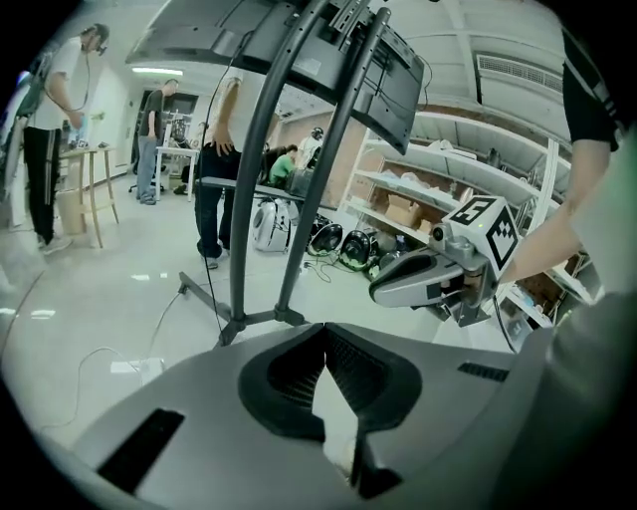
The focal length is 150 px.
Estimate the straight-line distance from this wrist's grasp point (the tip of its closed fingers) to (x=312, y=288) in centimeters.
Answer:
121.0

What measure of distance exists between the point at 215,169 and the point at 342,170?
2737 millimetres

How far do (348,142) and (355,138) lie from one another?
18.0 centimetres

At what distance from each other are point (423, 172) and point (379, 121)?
203.0 centimetres

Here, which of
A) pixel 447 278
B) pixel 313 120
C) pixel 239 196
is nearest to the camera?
pixel 447 278

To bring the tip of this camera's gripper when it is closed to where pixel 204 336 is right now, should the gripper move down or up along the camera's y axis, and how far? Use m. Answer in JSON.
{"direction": "down", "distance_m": 0.400}

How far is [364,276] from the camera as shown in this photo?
5.769ft

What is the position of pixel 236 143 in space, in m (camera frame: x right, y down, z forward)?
(-0.496, -0.593, 0.677)

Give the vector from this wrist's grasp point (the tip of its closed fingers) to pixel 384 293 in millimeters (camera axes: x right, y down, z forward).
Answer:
(56, -6, 43)

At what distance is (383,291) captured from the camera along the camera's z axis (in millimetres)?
155

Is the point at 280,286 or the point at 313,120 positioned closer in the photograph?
the point at 280,286

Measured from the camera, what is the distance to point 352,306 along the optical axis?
1231 millimetres

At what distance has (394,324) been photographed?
116.2 cm

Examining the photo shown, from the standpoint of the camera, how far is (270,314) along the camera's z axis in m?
0.750

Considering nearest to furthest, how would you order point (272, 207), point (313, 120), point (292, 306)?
point (292, 306)
point (272, 207)
point (313, 120)

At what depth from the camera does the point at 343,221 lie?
2.973 m

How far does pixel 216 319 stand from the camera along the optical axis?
0.719 metres

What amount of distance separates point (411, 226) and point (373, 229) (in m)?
0.467

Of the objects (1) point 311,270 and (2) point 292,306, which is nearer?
(2) point 292,306

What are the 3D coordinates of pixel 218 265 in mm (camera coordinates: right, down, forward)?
(-892, 134, 1115)

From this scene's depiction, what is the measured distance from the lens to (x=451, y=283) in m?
0.131

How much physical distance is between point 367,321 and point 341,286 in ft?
1.404

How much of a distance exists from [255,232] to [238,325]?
1056 millimetres

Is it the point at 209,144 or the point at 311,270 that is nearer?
the point at 209,144

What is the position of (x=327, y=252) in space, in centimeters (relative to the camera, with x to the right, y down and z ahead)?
(3.8, 3.5, 177.5)

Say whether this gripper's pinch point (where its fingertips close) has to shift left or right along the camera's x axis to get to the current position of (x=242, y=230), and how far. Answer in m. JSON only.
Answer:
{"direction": "left", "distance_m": 0.228}

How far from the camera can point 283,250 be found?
163.3 centimetres
